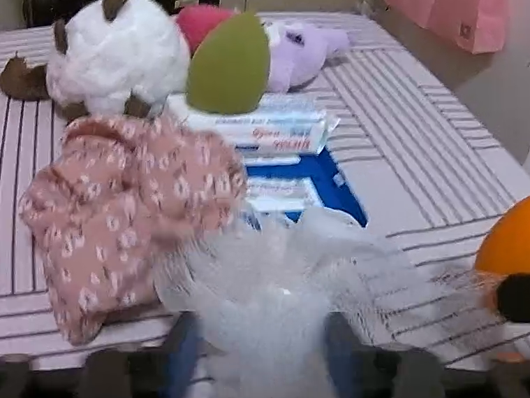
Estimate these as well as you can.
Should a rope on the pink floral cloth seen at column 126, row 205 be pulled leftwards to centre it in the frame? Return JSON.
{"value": "no"}

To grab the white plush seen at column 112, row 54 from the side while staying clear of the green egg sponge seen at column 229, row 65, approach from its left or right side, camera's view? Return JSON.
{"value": "left"}

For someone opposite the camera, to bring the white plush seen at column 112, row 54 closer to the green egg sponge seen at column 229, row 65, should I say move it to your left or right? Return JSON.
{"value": "left"}

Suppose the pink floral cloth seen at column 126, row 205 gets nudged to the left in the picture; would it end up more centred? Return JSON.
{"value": "no"}

